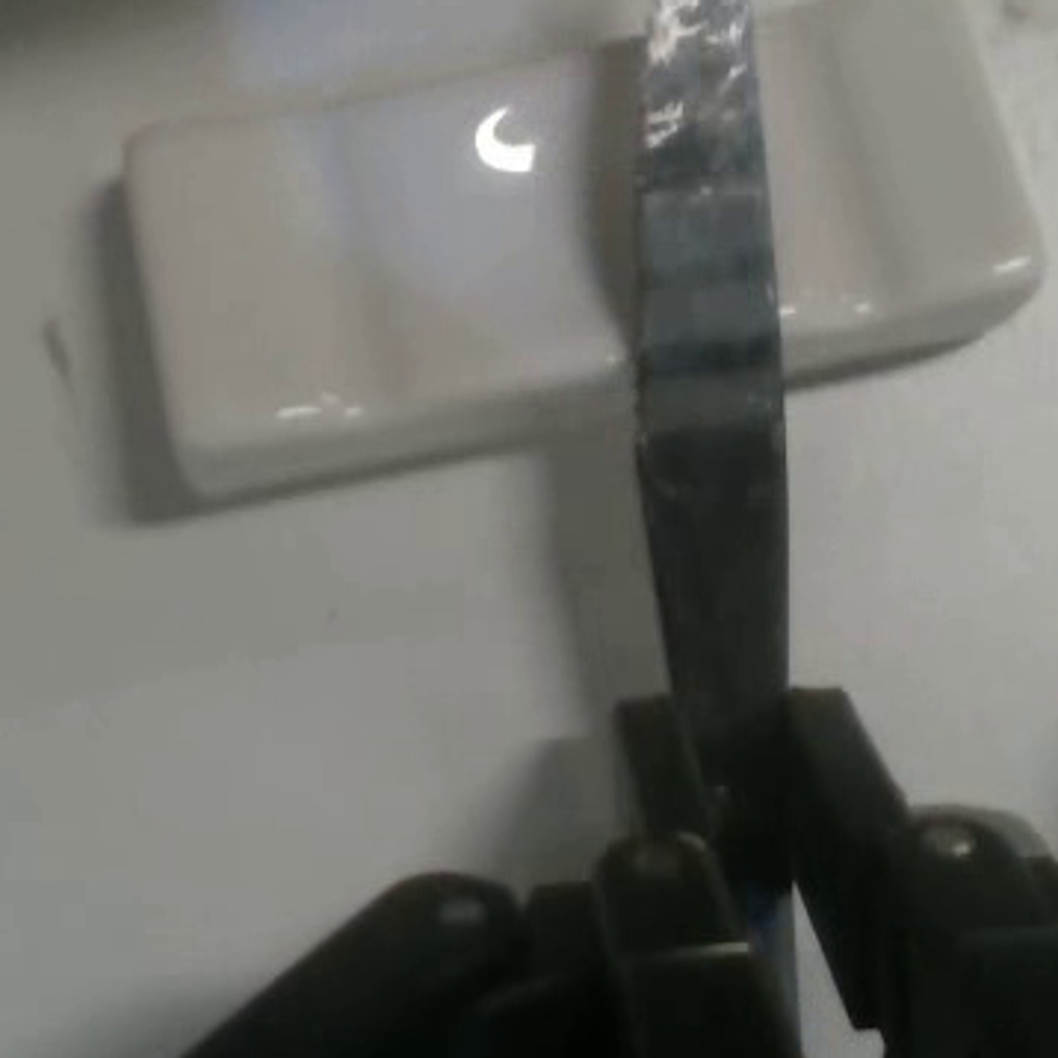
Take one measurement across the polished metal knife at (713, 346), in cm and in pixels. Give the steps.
True size ≈ 1.6 cm
Endpoints: (637, 350), (779, 344)
Size in pixels = √((779 − 637)² + (350 − 344)²) = 142 px
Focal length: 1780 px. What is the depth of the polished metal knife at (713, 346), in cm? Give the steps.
Depth = focal length × true size / size in pixels = 1780 × 1.6 / 142 = 20.1 cm
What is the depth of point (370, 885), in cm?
20.9
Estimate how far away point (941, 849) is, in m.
0.14
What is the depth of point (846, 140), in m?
0.21
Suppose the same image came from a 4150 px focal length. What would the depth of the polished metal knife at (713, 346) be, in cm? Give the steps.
Depth = focal length × true size / size in pixels = 4150 × 1.6 / 142 = 46.8 cm
